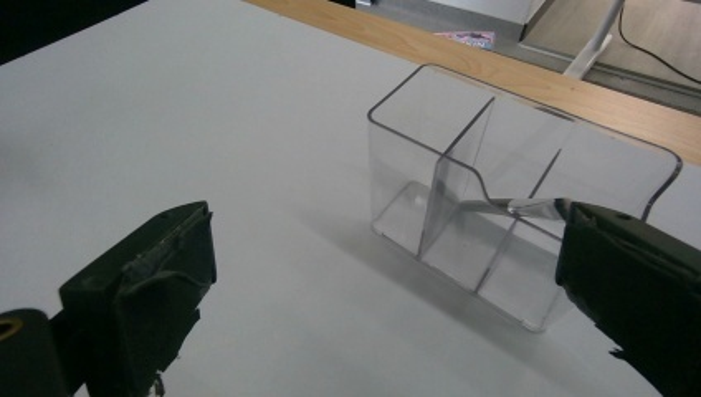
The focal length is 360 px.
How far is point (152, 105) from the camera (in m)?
0.36
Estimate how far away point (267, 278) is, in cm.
24.0
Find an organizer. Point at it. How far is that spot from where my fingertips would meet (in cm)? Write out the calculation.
Where the fingertips would meet: pixel (378, 219), depth ≈ 11.2 cm
Organizer: pixel (511, 153), depth ≈ 20.7 cm
Forward = object depth - fingertip depth = 20.7 - 11.2 = 9.5 cm
Right of the fingertips ≈ 8.5 cm
Down from the fingertips ≈ -3.3 cm
Total distance = √(forward² + right² + down²) = √(9.5² + 8.5² + (-3.3)²) = 13.2 cm
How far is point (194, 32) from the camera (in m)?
0.45
